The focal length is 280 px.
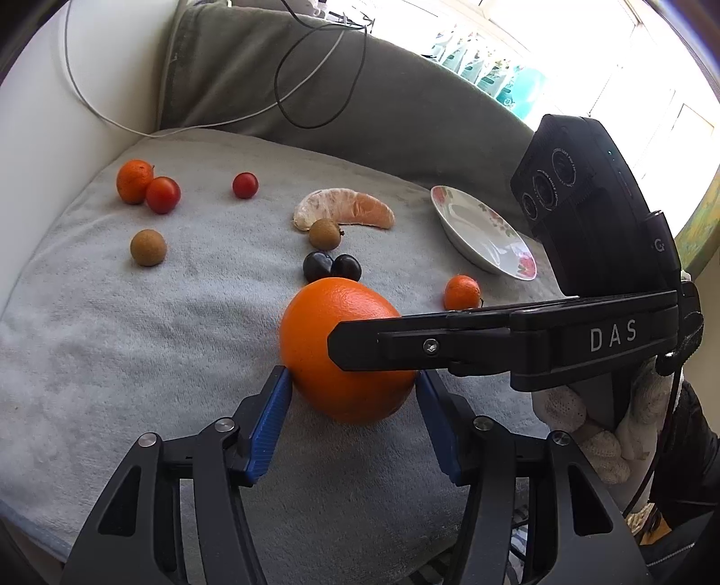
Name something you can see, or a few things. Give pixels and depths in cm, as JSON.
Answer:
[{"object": "small mandarin", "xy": [462, 293], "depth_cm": 22.2}, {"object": "grey towel", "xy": [135, 324], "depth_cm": 12.5}, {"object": "floral plate", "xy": [484, 234], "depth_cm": 37.3}, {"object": "large orange", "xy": [309, 342], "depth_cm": 11.4}]

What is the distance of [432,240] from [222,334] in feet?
0.810

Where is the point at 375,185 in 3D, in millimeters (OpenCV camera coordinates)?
(27, -149, 343)

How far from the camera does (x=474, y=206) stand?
1.260ft

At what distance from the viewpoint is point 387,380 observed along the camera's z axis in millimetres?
108

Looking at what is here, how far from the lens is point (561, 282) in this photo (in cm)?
12.5

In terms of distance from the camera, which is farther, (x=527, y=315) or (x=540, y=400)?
(x=540, y=400)

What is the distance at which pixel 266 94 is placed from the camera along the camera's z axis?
28.7 centimetres

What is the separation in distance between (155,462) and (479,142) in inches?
20.00

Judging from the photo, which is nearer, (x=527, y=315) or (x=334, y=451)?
(x=527, y=315)

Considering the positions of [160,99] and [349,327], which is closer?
[349,327]

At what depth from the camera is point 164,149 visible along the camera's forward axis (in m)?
0.237

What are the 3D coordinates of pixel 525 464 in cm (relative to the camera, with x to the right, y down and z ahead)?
(5.0, 4.9, 5.9)

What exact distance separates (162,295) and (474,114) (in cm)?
45.6

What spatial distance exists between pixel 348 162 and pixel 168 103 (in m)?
0.288

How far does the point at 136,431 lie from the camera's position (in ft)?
0.303

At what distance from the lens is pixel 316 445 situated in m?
0.128

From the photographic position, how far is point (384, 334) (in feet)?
0.290
